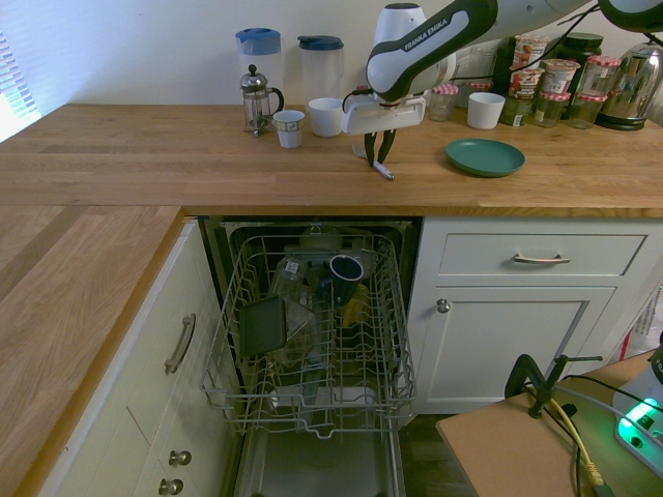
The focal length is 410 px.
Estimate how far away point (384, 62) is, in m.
0.697
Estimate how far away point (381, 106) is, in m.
0.881
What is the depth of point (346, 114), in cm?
87.8
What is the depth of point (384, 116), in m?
0.909
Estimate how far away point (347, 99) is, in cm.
86.1
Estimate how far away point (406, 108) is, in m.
0.919
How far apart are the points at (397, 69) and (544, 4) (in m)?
0.226
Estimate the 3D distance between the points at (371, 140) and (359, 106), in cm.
10.2
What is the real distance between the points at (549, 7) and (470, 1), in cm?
10.2
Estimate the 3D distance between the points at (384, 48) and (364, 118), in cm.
20.5
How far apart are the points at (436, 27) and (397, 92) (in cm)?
12.4
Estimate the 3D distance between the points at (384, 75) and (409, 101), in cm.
20.7
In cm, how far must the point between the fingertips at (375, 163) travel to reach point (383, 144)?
5.1
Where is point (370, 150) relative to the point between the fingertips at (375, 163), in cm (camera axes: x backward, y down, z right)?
4.7, -1.9, -1.7
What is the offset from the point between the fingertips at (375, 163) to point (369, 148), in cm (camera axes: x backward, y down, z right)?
5.3, -2.3, -2.0
